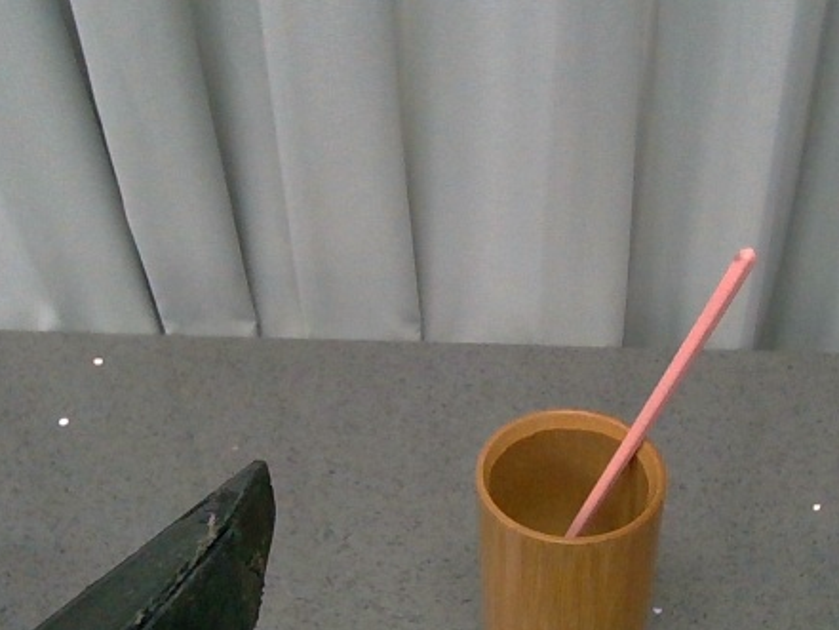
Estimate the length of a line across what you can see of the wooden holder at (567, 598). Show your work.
Real size ≈ 7.1 cm
Opposite edges: (482, 570), (653, 570)
Apparent size = 653 - 482 = 171 px
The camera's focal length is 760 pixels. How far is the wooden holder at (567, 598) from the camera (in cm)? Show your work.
Depth = focal length * real size / apparent size = 760 * 7.1 / 171 = 31.6 cm
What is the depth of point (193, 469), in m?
0.501
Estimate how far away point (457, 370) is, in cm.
59.5
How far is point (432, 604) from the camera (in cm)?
41.1
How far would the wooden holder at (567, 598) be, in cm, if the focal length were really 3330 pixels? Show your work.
Depth = focal length * real size / apparent size = 3330 * 7.1 / 171 = 138.3 cm
